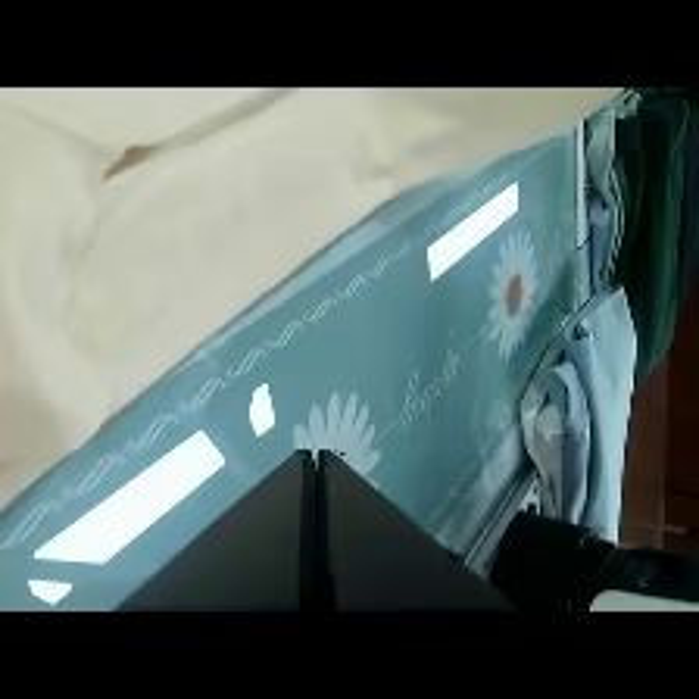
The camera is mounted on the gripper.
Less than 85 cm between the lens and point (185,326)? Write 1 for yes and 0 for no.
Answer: 1
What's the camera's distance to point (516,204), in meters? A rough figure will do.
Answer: approximately 0.67 m
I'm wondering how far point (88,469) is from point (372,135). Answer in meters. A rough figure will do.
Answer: approximately 0.27 m
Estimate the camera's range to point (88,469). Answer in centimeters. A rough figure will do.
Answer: approximately 32 cm
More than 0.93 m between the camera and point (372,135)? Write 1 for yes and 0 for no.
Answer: 0
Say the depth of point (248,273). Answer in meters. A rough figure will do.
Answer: approximately 0.39 m
